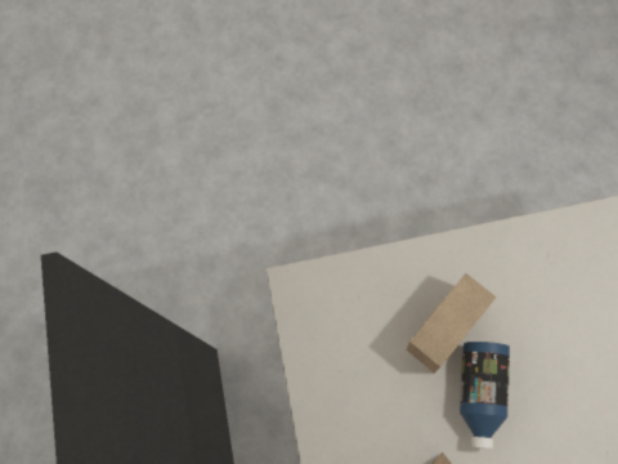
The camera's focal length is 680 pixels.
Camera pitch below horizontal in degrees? 72
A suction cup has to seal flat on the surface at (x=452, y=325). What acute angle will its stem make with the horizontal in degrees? 90
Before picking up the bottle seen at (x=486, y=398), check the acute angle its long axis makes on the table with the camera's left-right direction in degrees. 83
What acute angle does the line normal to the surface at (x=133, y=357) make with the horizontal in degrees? 0
